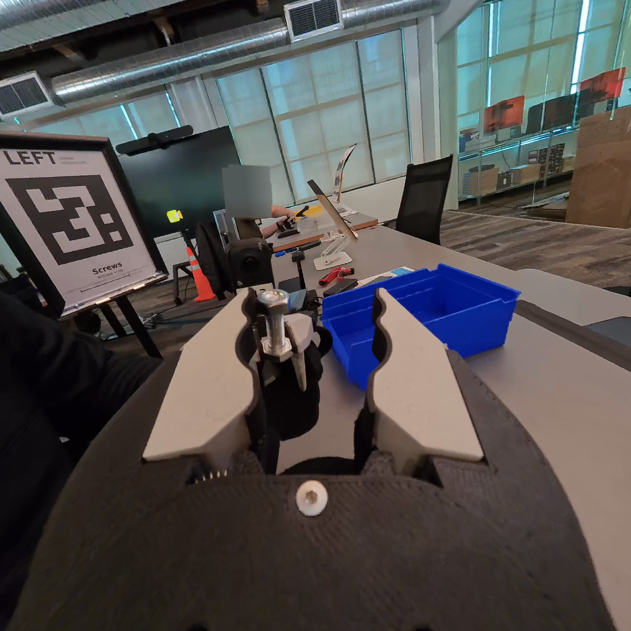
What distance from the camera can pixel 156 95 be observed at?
13.248 feet

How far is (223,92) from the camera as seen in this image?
4.141 m

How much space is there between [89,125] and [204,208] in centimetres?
264.8

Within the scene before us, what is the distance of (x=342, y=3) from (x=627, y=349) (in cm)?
488.5

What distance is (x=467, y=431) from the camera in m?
0.066

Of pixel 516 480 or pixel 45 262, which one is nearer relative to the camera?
pixel 516 480

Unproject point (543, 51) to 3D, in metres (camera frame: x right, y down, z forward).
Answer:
(3.341, -3.866, 3.881)

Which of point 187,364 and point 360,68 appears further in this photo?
point 360,68

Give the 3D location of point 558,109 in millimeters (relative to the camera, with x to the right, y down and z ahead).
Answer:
(3621, -3073, 3945)

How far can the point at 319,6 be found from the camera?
320.2 centimetres

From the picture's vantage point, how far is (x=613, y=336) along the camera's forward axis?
1.382 ft

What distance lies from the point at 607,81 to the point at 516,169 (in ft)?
4.364

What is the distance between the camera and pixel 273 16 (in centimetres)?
354.5

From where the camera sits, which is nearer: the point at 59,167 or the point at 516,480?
the point at 516,480

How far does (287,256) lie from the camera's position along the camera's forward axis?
1643mm

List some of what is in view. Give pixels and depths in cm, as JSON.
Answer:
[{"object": "bolt", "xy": [274, 322], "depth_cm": 13.9}]

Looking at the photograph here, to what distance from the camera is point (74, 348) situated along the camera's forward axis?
334 mm

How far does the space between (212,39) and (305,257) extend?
380.8cm
